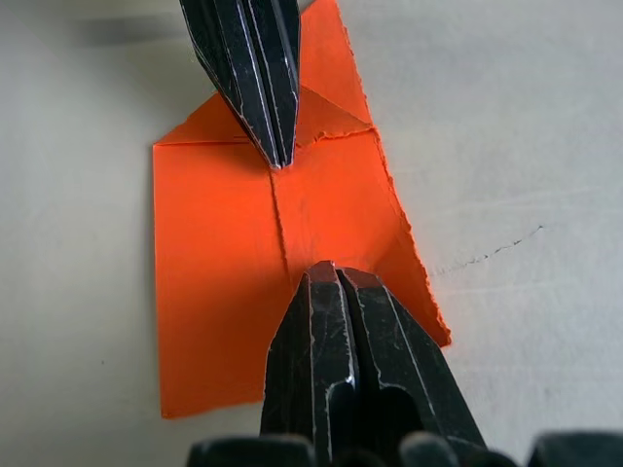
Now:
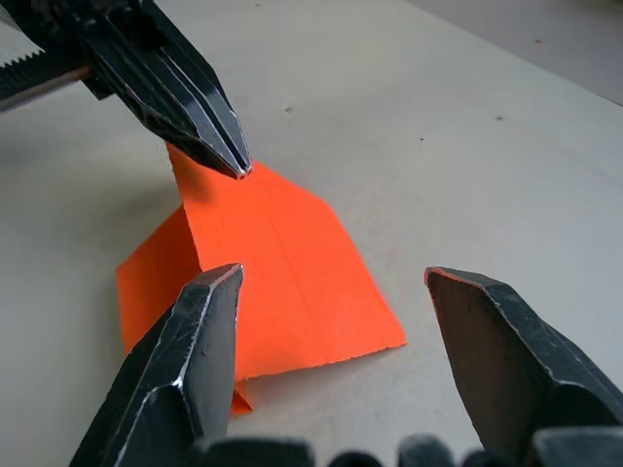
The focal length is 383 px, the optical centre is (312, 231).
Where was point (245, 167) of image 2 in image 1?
moved
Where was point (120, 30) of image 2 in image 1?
out of view
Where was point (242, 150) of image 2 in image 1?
moved
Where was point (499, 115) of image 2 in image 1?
out of view
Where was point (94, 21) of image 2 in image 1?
out of view
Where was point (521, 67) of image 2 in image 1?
out of view
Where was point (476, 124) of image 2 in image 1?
out of view
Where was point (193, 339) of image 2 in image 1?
on the gripper
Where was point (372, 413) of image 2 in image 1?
[522, 382]
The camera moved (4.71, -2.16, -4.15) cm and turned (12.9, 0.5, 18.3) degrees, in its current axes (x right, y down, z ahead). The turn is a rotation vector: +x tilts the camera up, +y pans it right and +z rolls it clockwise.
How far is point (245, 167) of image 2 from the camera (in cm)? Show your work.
In image 1: it moved, so can't triangulate
Depth ≈ 13.8 cm
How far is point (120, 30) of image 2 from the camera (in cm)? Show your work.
In image 1: out of view, so can't triangulate
Depth ≈ 13.4 cm
